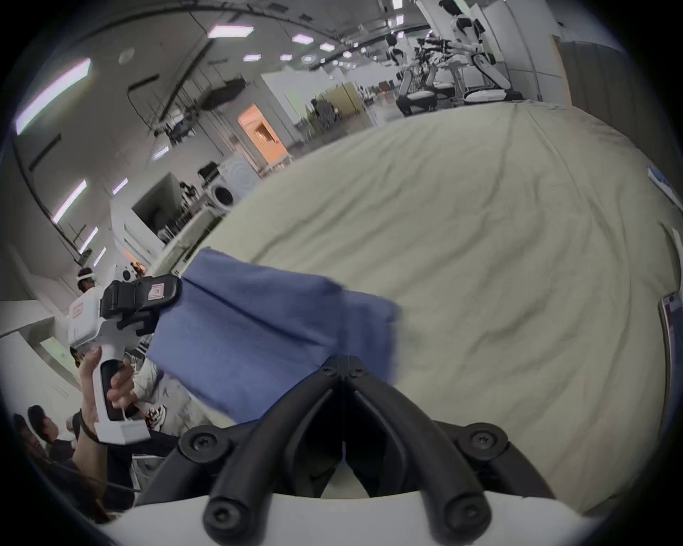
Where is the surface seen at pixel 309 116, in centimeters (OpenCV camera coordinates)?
(-115.2, -571.0, 587.8)

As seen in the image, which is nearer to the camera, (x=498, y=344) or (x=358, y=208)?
(x=498, y=344)

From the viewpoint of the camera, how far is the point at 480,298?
141 mm

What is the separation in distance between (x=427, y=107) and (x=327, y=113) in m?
4.441

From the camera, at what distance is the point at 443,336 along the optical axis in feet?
0.457

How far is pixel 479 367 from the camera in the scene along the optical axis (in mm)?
111

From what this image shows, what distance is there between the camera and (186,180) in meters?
5.177

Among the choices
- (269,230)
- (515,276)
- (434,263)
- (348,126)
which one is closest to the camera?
(515,276)

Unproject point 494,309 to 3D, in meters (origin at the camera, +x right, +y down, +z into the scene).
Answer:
(0.121, 0.029, 0.129)

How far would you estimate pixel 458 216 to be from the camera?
0.207 m

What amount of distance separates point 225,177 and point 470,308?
9.846 feet

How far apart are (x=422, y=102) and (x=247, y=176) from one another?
3.125 meters

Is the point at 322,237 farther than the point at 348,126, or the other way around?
the point at 348,126

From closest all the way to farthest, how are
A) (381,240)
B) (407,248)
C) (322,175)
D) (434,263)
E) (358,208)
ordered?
(434,263) < (407,248) < (381,240) < (358,208) < (322,175)

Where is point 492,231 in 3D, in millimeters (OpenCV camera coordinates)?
(158, -44, 171)

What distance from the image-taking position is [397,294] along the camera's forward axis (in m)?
0.185

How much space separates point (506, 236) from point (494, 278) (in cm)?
5.5

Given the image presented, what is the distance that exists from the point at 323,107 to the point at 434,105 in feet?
15.023

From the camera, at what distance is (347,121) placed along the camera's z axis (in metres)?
5.556

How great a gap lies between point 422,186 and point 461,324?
0.227 meters

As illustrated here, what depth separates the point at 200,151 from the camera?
215.70 inches

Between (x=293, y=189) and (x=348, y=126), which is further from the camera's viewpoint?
(x=348, y=126)

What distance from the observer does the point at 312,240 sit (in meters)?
0.324
